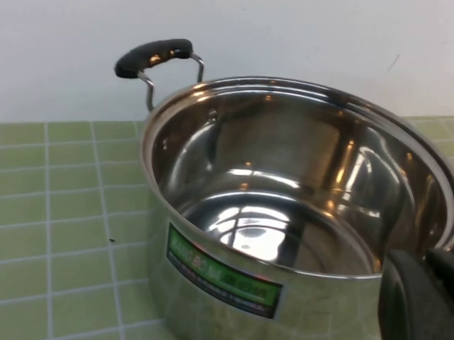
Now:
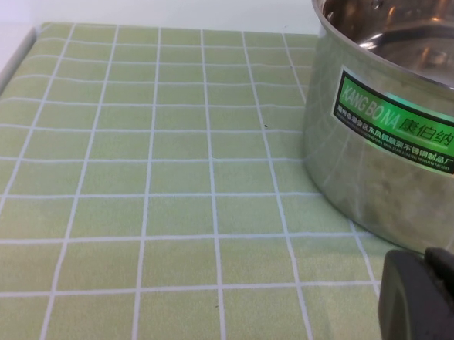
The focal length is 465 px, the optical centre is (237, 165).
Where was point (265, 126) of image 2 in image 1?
[112, 241]
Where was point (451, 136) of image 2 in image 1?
[265, 290]
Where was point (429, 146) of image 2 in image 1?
[249, 297]
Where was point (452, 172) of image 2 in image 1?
[271, 317]
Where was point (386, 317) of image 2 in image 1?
on the gripper
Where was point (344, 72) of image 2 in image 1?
[170, 223]
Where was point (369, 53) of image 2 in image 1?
[185, 221]
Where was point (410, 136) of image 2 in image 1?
[232, 288]
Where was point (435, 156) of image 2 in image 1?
[254, 304]
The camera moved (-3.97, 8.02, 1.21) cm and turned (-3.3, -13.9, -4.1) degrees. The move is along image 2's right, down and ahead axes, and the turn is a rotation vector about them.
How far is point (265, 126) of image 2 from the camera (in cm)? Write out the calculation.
In image 1: (112, 241)
Lens distortion: small
With the camera's turn undone = (112, 241) rotated by (3.3, 13.9, 4.1) degrees = (224, 207)
Shift in y = 207 - 126 = 81 px
Pixels from centre = 207 - 165 = 42 px
Depth = (focal length * move down - pixels from centre * move ahead) / shift = (465 * 8.02 - 42 * 1.21) / 81 = (3729.3 - 50.82) / 81 = 3678.48 / 81 = 45.4 cm
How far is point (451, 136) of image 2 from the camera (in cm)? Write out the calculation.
In image 1: (265, 290)
Lens distortion: small
With the camera's turn undone = (265, 290) rotated by (3.3, 13.9, 4.1) degrees = (372, 272)
Shift in y = 272 - 136 = 136 px
Pixels from centre = 272 - 165 = 107 px
Depth = (focal length * move down - pixels from centre * move ahead) / shift = (465 * 8.02 - 107 * 1.21) / 136 = (3729.3 - 129.47) / 136 = 3599.83 / 136 = 26.5 cm
